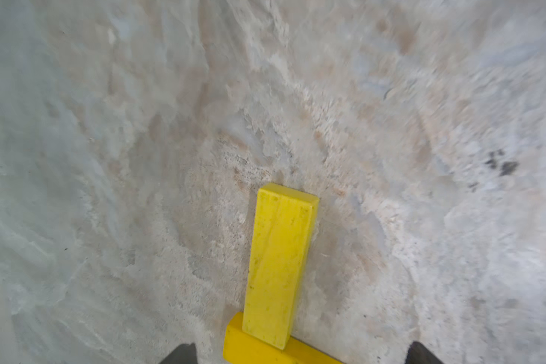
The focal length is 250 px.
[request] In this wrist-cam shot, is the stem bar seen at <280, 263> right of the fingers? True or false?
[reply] False.
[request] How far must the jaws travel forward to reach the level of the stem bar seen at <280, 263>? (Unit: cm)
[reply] 3.7 centimeters.
